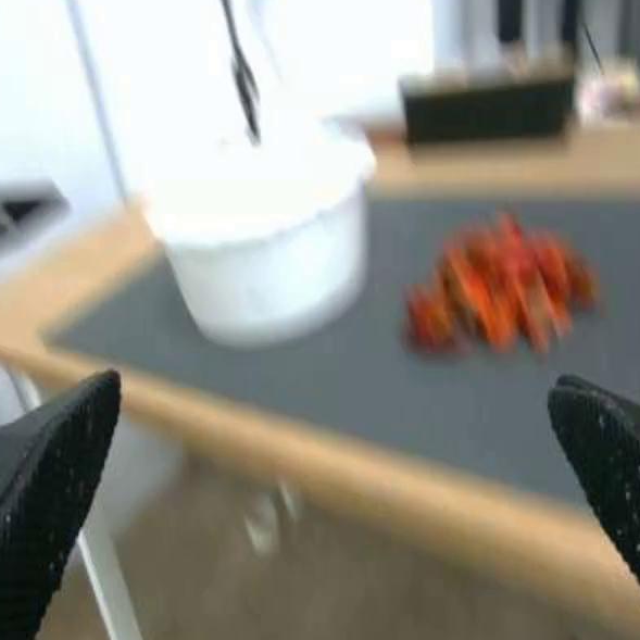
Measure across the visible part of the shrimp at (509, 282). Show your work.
Real span: about 14.5 cm
Endpoints: (421, 284), (595, 282)
Span in pixels = sqrt((595 - 421)^2 + (284 - 282)^2) = 174 px
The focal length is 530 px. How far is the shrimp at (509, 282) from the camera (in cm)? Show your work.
Distance from the camera = focal length * real span / span in pixels = 530 * 14.5 / 174 = 44.2 cm
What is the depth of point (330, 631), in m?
1.152
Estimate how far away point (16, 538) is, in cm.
8.1
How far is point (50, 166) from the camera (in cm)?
121.3
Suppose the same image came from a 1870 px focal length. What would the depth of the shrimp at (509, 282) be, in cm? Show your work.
Distance from the camera = focal length * real span / span in pixels = 1870 * 14.5 / 174 = 155.8 cm
